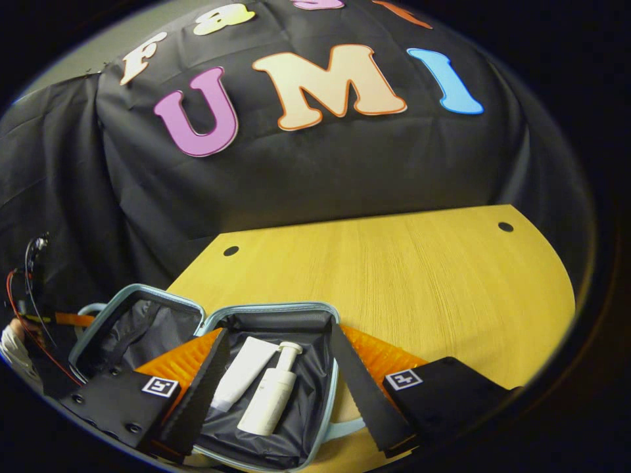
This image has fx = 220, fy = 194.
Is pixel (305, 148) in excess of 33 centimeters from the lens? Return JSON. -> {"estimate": true}
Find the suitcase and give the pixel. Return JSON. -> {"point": [267, 315]}
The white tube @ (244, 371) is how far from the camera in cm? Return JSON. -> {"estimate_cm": 25.6}
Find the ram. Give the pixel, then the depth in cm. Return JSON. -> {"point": null, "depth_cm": null}
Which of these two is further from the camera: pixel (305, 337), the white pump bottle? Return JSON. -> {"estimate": "pixel (305, 337)"}
